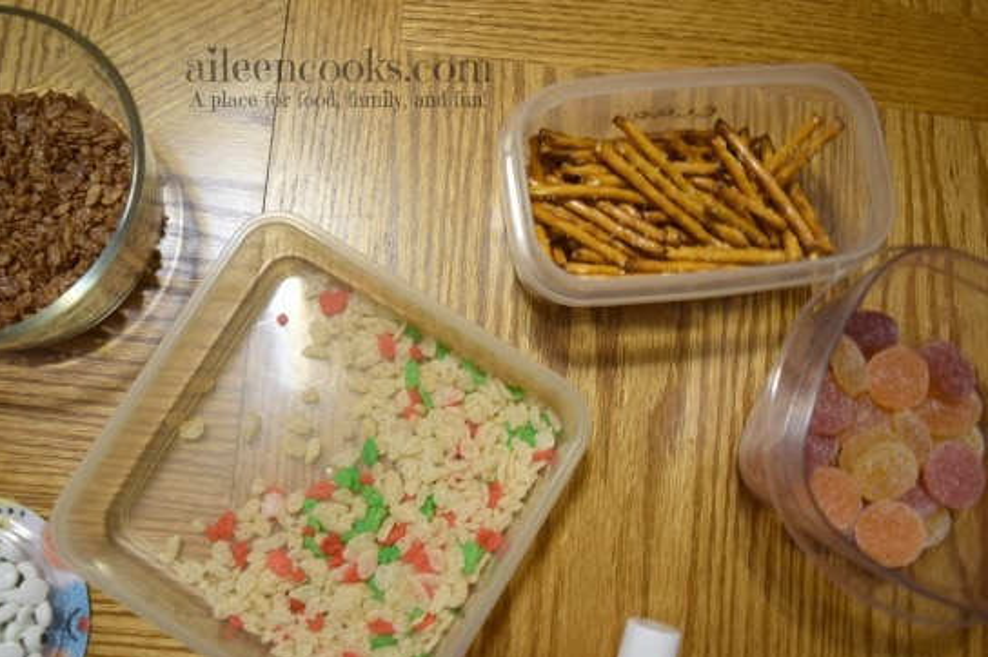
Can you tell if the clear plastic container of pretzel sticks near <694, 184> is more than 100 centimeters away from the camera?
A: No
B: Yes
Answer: A
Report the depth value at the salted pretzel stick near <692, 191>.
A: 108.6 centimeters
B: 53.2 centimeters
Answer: B
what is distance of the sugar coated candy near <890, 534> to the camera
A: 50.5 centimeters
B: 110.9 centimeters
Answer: A
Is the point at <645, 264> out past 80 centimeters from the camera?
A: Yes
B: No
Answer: B
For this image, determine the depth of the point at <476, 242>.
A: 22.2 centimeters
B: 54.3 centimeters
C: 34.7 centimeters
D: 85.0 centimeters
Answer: B
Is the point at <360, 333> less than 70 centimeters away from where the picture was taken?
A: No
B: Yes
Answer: B
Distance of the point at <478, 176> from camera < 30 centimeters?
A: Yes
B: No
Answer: B
